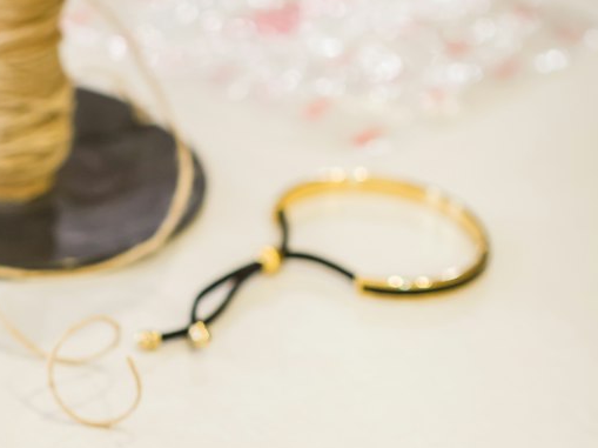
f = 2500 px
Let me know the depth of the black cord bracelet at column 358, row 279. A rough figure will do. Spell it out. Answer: Sixty centimetres
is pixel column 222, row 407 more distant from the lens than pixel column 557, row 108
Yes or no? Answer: No
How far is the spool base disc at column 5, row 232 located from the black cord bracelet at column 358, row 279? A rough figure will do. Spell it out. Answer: Nine centimetres
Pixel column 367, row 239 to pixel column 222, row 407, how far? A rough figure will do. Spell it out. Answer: Eight centimetres
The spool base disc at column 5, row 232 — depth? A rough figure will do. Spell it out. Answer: Sixty centimetres
